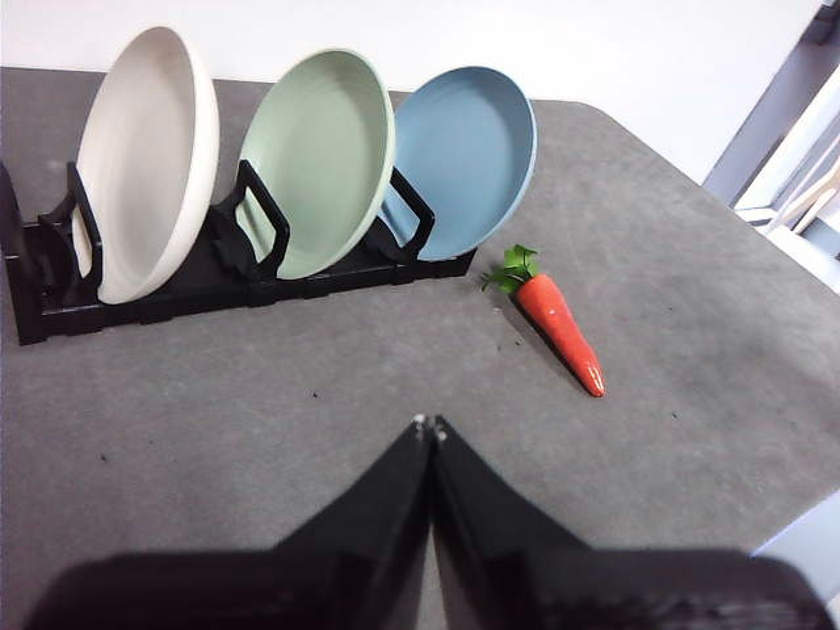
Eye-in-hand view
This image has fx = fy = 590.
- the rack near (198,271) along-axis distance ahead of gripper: 38.5cm
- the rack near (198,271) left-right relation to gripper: Left
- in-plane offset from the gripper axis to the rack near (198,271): Left by 20.0cm and down by 7.3cm
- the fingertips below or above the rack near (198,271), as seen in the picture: Below
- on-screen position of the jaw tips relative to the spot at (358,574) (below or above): Above
